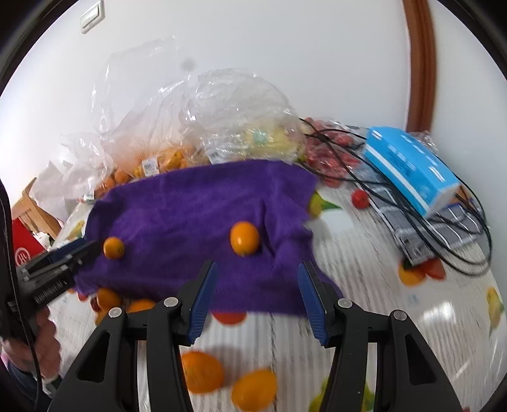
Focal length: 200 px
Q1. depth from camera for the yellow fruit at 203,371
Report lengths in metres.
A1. 0.109m.

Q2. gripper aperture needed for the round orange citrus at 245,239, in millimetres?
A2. 31mm.

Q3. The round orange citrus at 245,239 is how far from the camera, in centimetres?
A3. 19.9cm.

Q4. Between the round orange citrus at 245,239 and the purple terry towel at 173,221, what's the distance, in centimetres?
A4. 13.3cm.

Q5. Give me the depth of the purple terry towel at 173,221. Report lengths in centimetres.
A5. 26.9cm.

